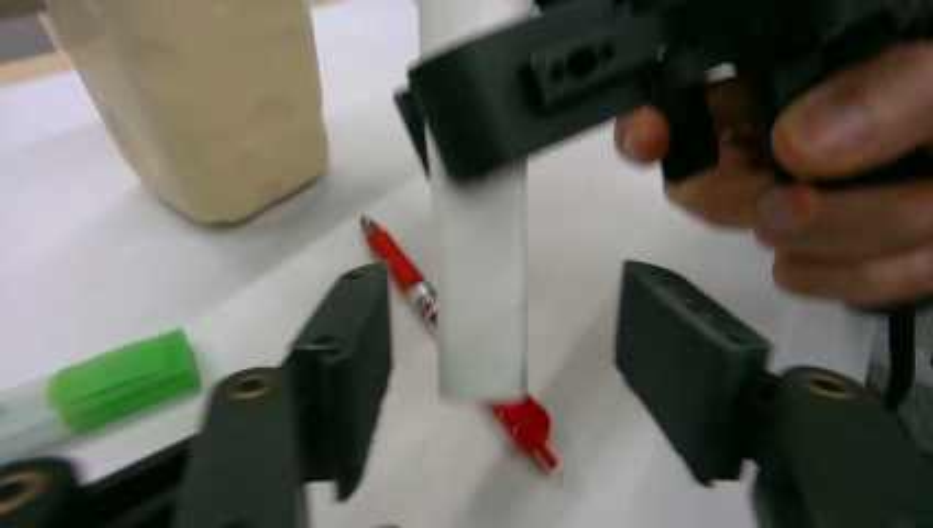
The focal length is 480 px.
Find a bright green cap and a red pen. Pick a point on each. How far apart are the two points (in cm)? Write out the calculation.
Bright green cap: pixel (144, 372), depth ≈ 16.8 cm
Red pen: pixel (522, 416), depth ≈ 16.9 cm
Gap across the image ≈ 13.5 cm
Depth gap = 16.9 − 16.8 = 0.1 cm
Distance = √(gap across the image² + depth gap²) = √(13.5² + 0.1²) = 13.5 cm
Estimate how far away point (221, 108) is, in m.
0.20
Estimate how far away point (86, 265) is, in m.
0.22
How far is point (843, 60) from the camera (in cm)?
10.8
